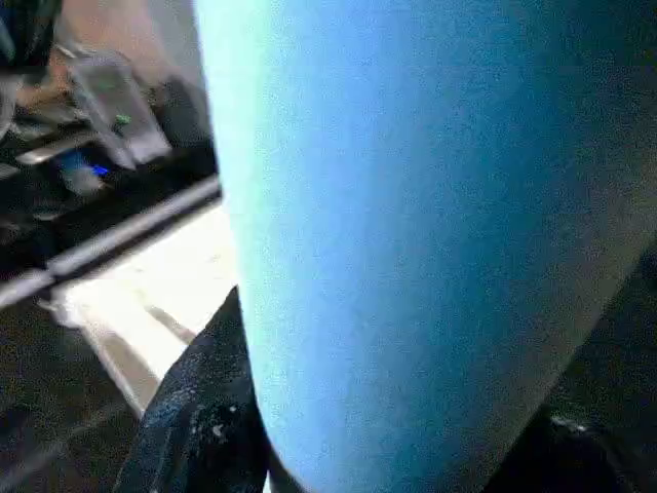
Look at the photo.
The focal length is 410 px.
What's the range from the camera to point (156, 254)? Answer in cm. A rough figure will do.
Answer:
Approximately 51 centimetres.
